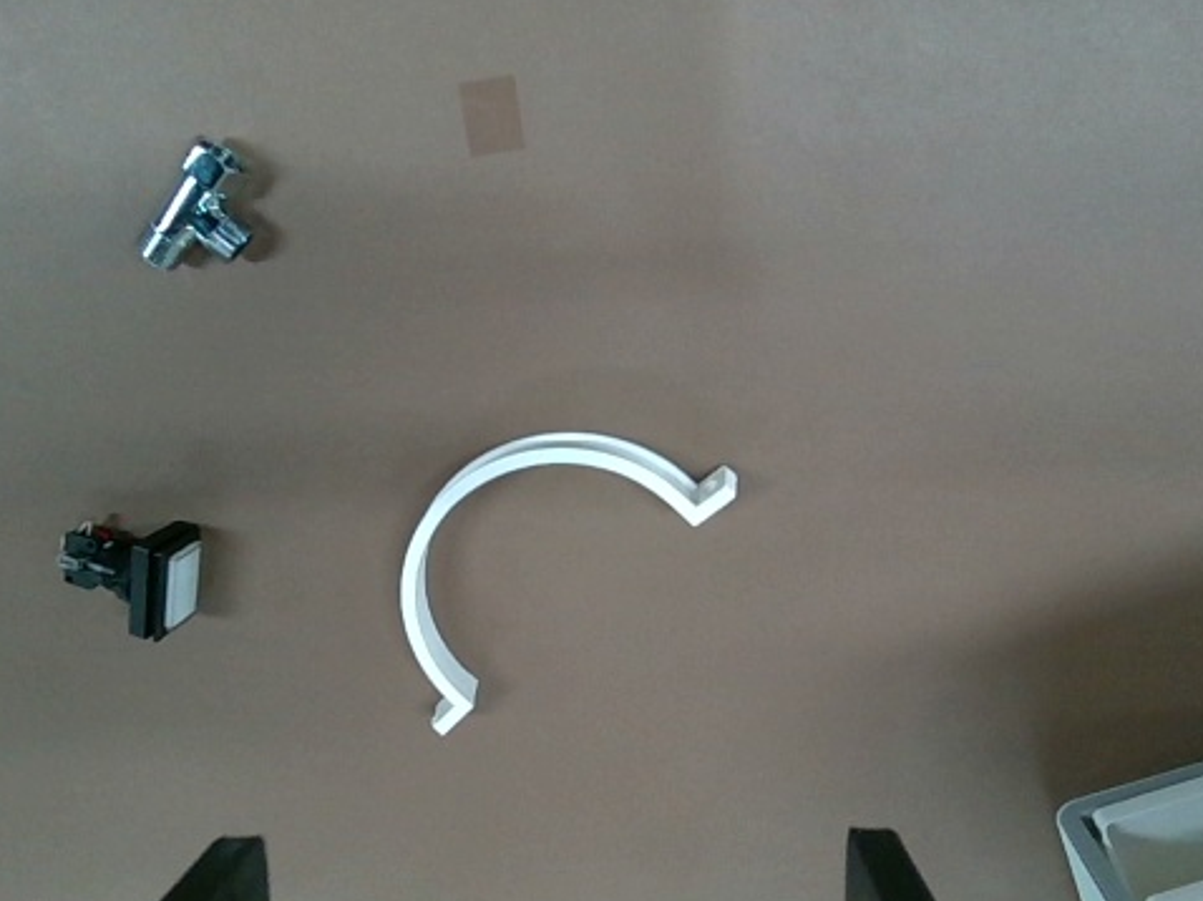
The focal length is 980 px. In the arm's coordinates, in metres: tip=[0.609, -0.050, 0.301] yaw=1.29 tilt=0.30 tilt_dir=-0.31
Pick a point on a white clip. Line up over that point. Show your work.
White clip: at (597, 451)
Where the gripper would land: (605, 369)
Gap right in the picture ≈ -0.004 m
Gap up in the picture ≈ -0.036 m
Picture right, in the arm's axes = (cos(yaw), sin(yaw)) = (cos(1.29), sin(1.29)) = (0.277, 0.961)
Picture up, in the arm's axes = (-sin(yaw), cos(yaw)) = (-0.961, 0.277)
Move = gap right · picture right + gap up · picture up = -0.004 · (0.277, 0.961) + (-0.036) · (-0.961, 0.277) = (0.033, -0.014) m
Goal = tip + move = (0.609, -0.050) + (0.033, -0.014) = (0.642, -0.064) m
Length of the move = √(0.033² + (-0.014)²) = 0.036 m
Lined up to begin with (within 0.02 m)? 0.036 ≥ 0.02, so no
